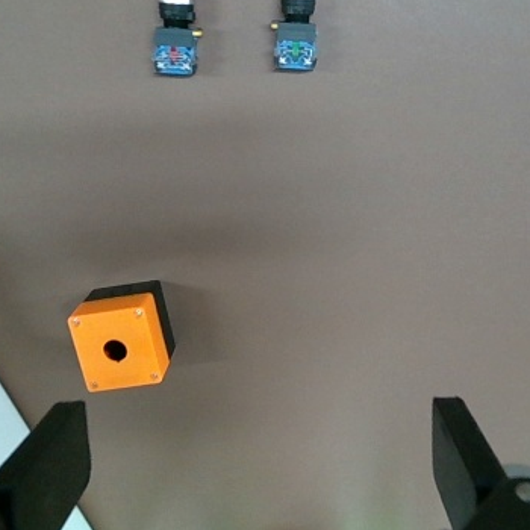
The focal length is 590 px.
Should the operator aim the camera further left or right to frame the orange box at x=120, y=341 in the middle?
left
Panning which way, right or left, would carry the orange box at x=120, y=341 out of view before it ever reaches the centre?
right
